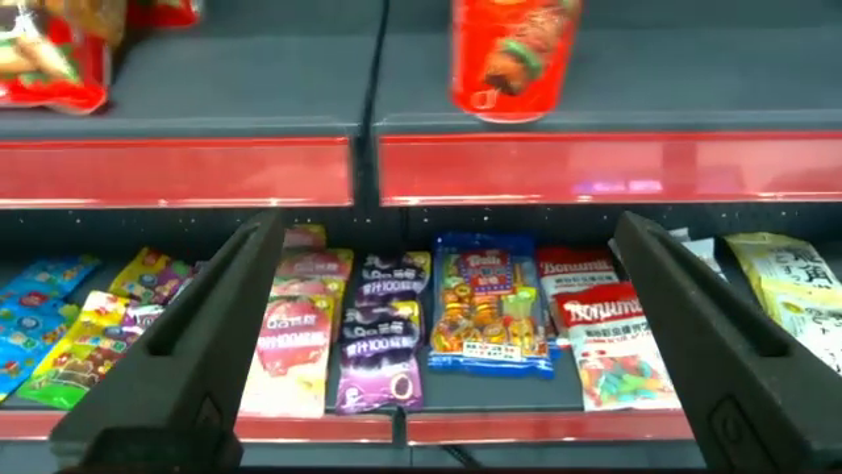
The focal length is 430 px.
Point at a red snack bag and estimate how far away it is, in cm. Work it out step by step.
Location: (513, 33)
Endpoints: (453, 61), (567, 61)
Apparent size = 567 - 453 = 114 px
Actual size: about 6.1 cm
Distance from the camera = focal length * actual size / apparent size = 430 * 6.1 / 114 = 23.0 cm
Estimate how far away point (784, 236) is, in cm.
71.9
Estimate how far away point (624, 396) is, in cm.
54.8
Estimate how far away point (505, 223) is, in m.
0.697
